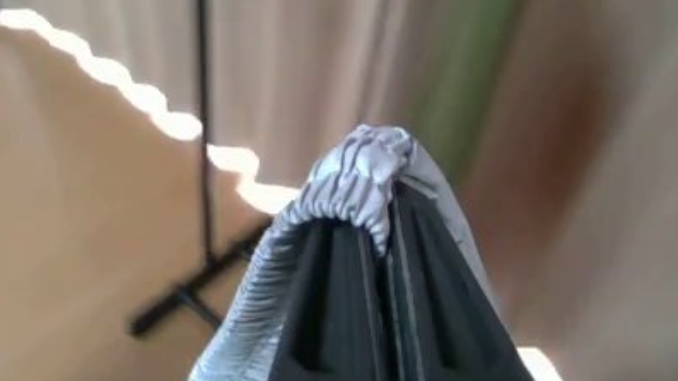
Query: please estimate depth for the point at (161, 308)
Answer in cm. Return JSON.
Result: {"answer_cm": 103}
Query: What's the camera's distance to the point at (69, 253) (cm)? Return JSON.
Result: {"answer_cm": 108}
Query: From the camera, how far is the point at (496, 117) (cm)? Return JSON.
Result: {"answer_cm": 80}
Query: Does the camera see the point at (250, 151) at a greater distance than the point at (130, 106)? Return JSON.
Result: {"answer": false}
Query: depth of the point at (658, 204)
Answer in cm. Return JSON.
Result: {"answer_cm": 75}
